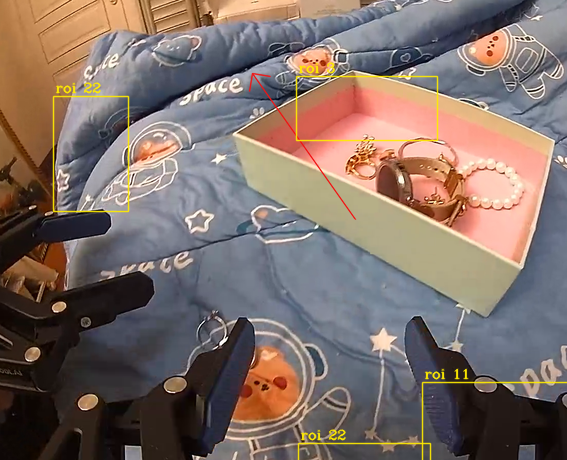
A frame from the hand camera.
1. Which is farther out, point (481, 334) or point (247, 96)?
Point (247, 96)
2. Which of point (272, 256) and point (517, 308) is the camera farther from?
Point (272, 256)
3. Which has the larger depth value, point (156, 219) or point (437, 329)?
Point (156, 219)
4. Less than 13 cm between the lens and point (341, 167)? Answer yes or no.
No
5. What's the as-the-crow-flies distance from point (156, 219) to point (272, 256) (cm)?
Roughly 10.2 cm
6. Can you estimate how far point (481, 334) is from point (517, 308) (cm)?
Roughly 3.1 cm
